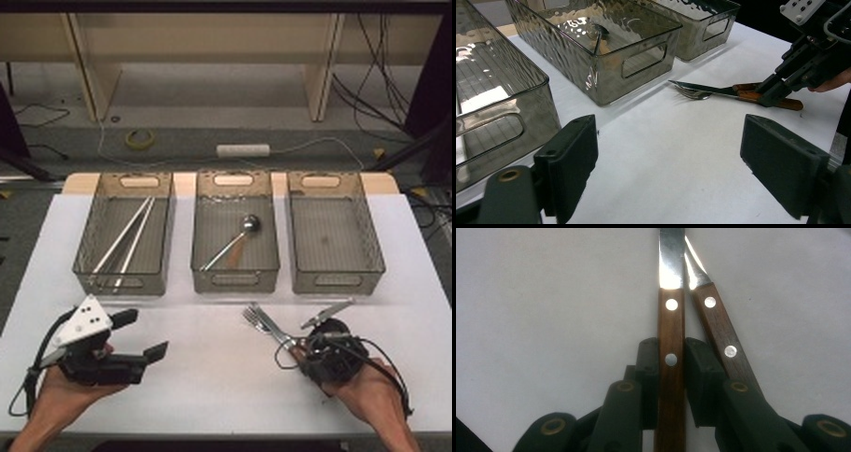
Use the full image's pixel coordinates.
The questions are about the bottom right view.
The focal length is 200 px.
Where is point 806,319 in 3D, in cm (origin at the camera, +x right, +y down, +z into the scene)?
(8.2, -1.1, 10.7)

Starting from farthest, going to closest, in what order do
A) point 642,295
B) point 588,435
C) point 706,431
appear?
point 642,295
point 706,431
point 588,435

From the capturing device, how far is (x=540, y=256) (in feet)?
0.415

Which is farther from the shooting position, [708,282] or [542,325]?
[542,325]

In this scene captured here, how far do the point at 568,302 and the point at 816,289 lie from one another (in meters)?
0.140

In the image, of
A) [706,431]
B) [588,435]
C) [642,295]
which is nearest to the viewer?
[588,435]

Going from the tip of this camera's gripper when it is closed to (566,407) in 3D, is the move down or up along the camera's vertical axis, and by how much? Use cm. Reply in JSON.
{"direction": "down", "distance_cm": 3.1}

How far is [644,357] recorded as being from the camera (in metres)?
0.079

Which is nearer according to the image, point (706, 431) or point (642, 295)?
point (706, 431)

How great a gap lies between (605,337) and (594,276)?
0.038 metres

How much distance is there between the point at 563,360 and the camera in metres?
0.117

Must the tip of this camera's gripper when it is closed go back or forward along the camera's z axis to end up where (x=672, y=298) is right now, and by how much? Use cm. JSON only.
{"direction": "back", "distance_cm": 2.4}

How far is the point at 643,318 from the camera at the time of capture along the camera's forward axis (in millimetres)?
116

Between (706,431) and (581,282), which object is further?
(581,282)

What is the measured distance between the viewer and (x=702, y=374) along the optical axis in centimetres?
6.8

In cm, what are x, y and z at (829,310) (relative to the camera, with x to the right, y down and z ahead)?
(9.4, -1.6, 10.7)

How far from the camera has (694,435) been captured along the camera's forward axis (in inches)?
3.88

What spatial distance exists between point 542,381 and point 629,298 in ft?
0.229

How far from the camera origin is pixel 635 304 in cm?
11.7

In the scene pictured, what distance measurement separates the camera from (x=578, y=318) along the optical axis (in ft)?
0.392

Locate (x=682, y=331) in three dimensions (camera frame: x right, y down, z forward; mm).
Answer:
(13, -4, 86)

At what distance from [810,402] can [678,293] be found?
0.087 m

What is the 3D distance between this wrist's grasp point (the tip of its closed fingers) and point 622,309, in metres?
0.037

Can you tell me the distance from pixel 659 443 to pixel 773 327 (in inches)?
3.28

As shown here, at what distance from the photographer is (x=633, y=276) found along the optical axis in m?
0.119

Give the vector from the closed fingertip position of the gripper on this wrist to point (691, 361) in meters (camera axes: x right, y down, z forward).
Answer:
(0.006, 0.002, -0.033)

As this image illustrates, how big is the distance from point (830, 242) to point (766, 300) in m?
0.048
